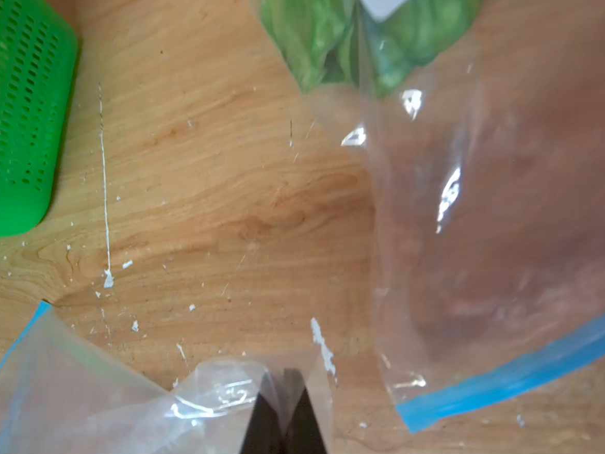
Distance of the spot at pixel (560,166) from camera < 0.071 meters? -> No
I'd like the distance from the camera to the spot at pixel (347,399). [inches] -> ~7.5 inches
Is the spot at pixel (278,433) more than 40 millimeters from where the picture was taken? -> Yes
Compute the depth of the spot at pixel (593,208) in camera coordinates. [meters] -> ~0.165 meters
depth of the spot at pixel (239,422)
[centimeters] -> ~20.9 centimeters
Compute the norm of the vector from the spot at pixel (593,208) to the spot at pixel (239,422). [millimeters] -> ~208 millimeters
